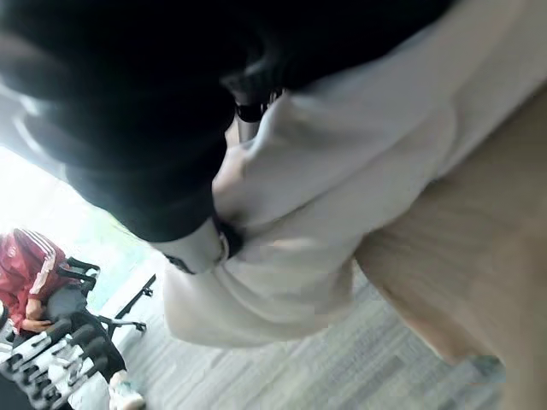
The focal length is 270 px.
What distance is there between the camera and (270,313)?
15.4 centimetres

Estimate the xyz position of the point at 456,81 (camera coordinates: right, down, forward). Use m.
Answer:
(0.056, -0.040, 0.077)

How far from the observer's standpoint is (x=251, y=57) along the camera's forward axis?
2.42 inches

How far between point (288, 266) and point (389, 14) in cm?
9.5

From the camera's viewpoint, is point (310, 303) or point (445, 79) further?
point (310, 303)

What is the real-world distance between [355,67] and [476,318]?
0.313 ft

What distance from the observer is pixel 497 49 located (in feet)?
0.293

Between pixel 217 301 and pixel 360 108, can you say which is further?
pixel 217 301

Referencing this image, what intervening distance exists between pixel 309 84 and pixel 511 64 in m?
0.085

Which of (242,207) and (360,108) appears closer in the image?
(360,108)

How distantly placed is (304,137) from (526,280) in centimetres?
9.4

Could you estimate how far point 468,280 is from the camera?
0.141m

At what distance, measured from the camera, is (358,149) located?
8.4cm

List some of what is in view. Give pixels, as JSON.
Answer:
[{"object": "white fabric", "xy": [342, 153]}, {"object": "red jacket", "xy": [31, 278]}]

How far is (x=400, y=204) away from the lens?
107mm

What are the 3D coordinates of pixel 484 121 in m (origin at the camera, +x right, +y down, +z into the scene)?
(0.095, -0.042, 0.115)

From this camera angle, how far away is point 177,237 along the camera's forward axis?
0.091 meters

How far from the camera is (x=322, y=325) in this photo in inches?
6.77
